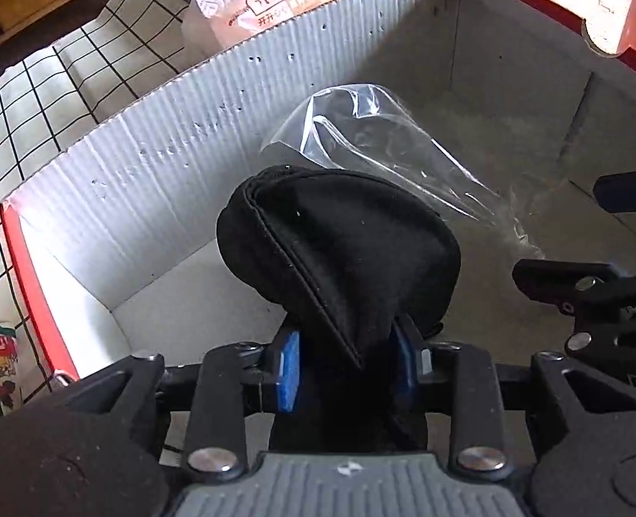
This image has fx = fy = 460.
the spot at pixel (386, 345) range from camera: 131 mm
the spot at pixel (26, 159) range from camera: 315 mm
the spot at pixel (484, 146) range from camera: 278 mm
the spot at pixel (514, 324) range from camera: 220 mm
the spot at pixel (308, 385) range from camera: 130 mm
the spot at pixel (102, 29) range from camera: 404 mm
